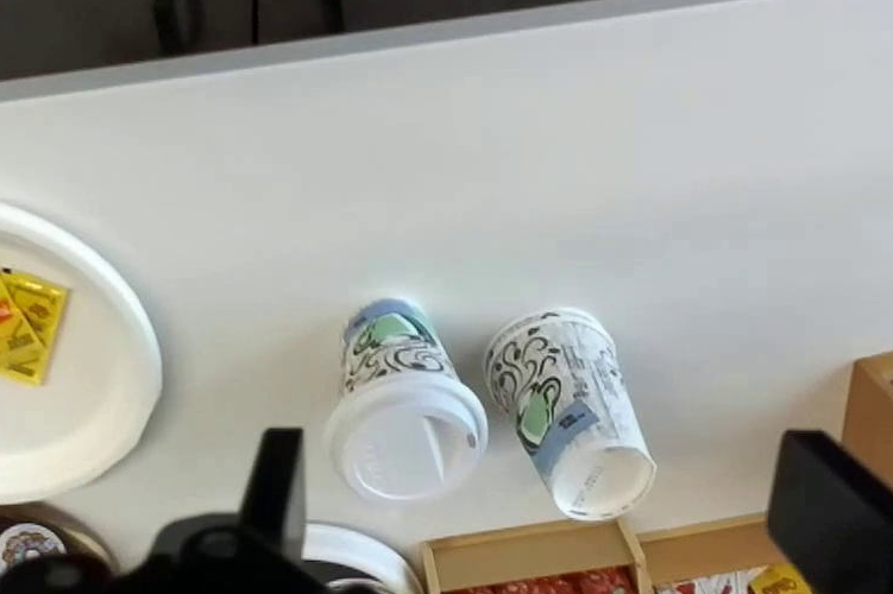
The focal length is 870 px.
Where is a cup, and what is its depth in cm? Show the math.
Location: (549, 359)
Opposite edges: (533, 314), (603, 520)
Apparent size = sqrt((603 - 533)**2 + (520 - 314)**2) = 218 px
Physical size ~ 13.8 cm
Distance = focal length * physical size / apparent size = 870 * 13.8 / 218 = 55.1 cm
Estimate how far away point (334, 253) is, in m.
0.54
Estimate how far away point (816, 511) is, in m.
0.14
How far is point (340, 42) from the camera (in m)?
0.48
